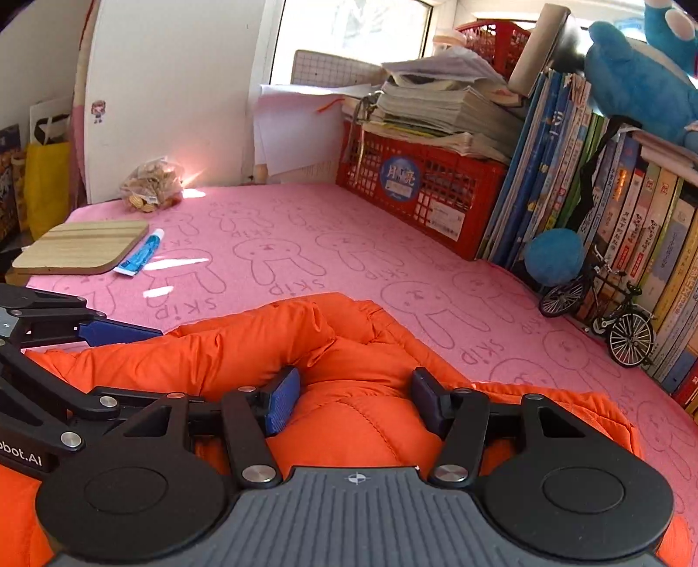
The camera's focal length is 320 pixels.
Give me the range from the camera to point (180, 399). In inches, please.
Approximately 3.2 in
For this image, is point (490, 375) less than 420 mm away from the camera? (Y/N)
Y
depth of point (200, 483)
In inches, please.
Approximately 1.9 in
